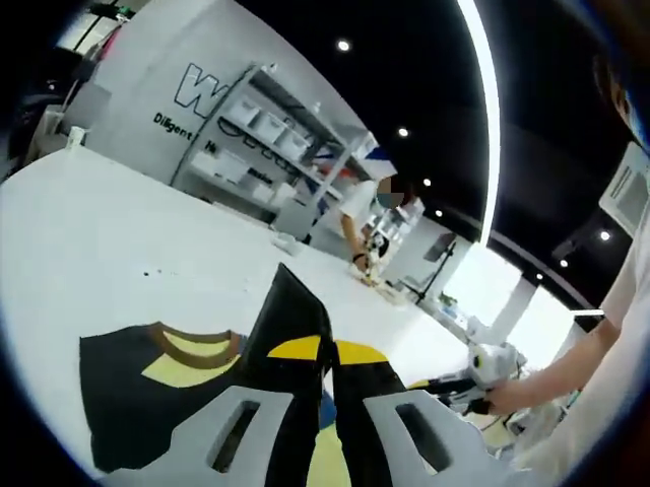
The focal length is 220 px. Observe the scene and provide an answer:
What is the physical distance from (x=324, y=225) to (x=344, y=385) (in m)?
1.49

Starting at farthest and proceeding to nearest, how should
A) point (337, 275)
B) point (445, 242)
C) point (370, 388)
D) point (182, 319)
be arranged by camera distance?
point (445, 242) > point (337, 275) > point (182, 319) > point (370, 388)

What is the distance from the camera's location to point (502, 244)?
425.8cm

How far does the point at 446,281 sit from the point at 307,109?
474.4cm

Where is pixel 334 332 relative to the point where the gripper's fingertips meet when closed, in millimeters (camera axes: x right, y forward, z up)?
(16, 405, -182)

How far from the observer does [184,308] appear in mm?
276

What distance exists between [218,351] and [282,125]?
2135 mm

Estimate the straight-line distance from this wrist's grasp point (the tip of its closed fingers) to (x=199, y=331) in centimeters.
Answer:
24.9

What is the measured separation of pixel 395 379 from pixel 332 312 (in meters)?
0.59

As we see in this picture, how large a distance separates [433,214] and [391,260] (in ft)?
5.96

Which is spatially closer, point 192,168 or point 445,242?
point 192,168

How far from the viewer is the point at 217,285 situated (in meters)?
0.40

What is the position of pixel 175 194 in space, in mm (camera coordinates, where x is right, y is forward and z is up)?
(-588, 656, 186)

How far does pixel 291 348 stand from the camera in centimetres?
9.3

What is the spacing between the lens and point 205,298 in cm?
33.6

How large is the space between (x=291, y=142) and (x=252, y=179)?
2.079 feet

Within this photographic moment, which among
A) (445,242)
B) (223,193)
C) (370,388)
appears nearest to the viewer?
(370,388)

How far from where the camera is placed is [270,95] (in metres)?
1.98

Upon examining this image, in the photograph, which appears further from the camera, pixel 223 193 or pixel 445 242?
pixel 223 193

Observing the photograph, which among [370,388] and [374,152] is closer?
[370,388]

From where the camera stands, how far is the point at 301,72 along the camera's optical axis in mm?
2158

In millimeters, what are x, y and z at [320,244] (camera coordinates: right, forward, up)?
(-64, 1564, -8)

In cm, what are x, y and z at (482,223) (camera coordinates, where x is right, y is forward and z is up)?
(355.1, 406.2, 44.5)

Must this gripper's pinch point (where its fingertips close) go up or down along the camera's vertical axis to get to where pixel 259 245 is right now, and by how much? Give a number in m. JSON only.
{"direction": "up", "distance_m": 0.043}

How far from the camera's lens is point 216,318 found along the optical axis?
0.31 m

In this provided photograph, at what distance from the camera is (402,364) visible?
0.55m

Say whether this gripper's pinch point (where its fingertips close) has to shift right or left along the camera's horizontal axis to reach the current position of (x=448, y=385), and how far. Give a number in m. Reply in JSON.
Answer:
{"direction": "right", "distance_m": 0.212}
